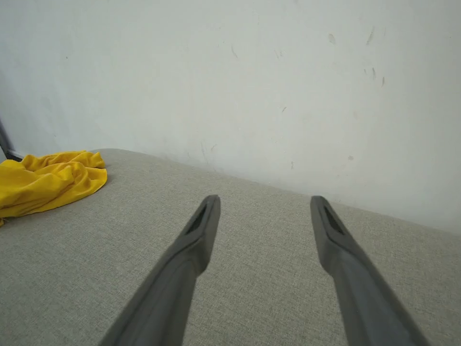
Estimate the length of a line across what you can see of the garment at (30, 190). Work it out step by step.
Real span ≈ 8.4 cm
Edges: (20, 161), (38, 212)
Apparent span = sqrt((38 - 20)^2 + (212 - 161)^2) = 54 px
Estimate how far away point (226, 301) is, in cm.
23.4
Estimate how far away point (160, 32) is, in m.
0.555
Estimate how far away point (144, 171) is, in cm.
49.0
